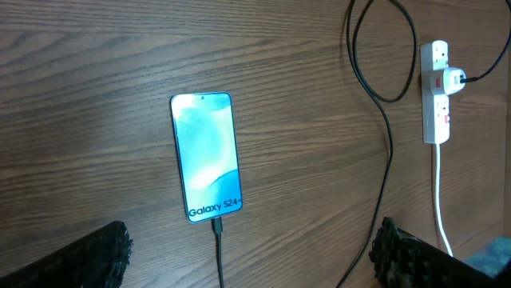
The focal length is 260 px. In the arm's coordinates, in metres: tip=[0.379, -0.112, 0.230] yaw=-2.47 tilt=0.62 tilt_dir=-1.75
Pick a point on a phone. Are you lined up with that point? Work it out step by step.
Phone: pixel (203, 117)
Where the gripper would land if lowered straight down: (159, 161)
Error right in the image ≈ 0.051 m
Error up in the image ≈ 0.053 m
Image right, in the arm's axes = (cos(yaw), sin(yaw)) = (cos(-2.47), sin(-2.47)) = (-0.783, -0.622)
Image up, in the arm's axes = (-sin(yaw), cos(yaw)) = (0.622, -0.783)
Move = error right × image right + error up × image up = 0.051 × (-0.783, -0.622) + 0.053 × (0.622, -0.783) = (-0.007, -0.073) m
Target = tip + move = (0.379, -0.112) + (-0.007, -0.073) = (0.372, -0.185) m
Length of the move = √((-0.007)² + (-0.073)²) = 0.073 m
Lined up (within 0.02 m)? 0.073 ≥ 0.02, so no
